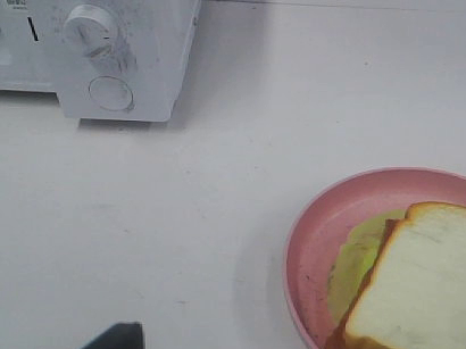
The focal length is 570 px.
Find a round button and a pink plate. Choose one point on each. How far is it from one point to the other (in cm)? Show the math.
Round button: pixel (110, 93), depth ≈ 48.6 cm
Pink plate: pixel (366, 196), depth ≈ 46.1 cm
Offset in the image plane ≈ 23.3 cm
Depth offset = 48.6 − 46.1 = 2.5 cm
Distance = √(offset in the image plane² + depth offset²) = √(23.3² + 2.5²) = 23.4 cm
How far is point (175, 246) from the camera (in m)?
0.441
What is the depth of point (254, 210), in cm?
46.8
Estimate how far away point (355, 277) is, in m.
0.396
